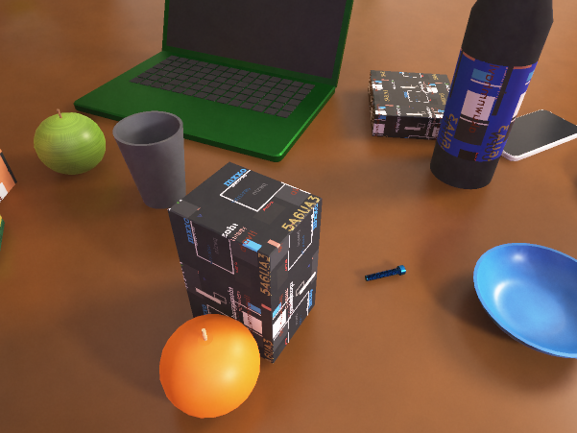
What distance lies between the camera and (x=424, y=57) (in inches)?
31.50

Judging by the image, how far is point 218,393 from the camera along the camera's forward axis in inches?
10.94

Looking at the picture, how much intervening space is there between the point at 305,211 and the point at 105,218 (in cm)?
27.0

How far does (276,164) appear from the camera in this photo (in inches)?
21.30

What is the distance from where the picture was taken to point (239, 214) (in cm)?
28.8

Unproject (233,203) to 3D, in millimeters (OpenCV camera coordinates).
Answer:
(-37, -9, 296)

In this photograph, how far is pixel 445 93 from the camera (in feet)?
2.021

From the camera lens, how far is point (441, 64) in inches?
30.51

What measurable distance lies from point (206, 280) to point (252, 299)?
4.2cm

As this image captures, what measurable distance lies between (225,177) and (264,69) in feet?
1.472

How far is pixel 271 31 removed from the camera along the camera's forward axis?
692mm

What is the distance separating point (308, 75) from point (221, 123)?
0.609 feet

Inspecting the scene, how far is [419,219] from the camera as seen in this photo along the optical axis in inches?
18.40

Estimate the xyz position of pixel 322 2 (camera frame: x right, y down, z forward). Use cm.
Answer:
(5.0, -32.2, 65.1)
